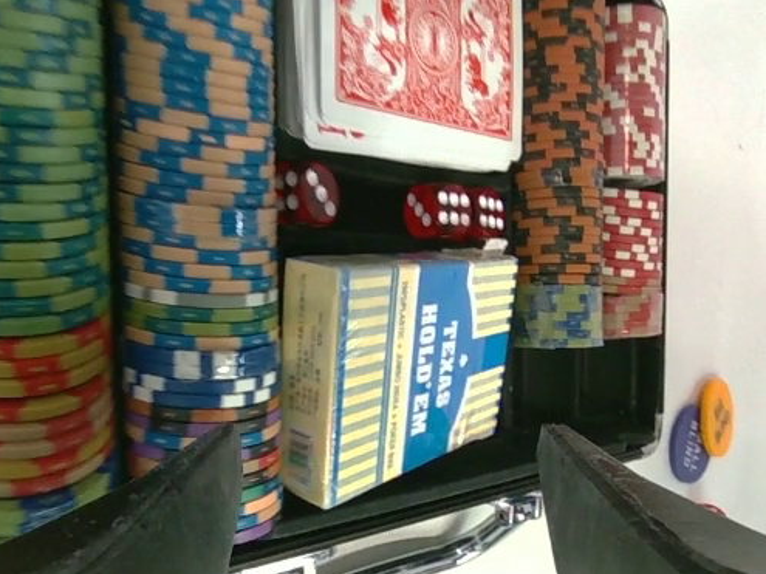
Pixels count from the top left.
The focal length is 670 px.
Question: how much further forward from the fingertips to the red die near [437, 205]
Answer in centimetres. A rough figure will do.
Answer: 10 cm

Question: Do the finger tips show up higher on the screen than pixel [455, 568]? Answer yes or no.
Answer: yes

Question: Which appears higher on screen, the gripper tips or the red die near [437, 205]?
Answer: the red die near [437, 205]

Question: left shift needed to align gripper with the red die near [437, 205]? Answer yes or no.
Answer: no

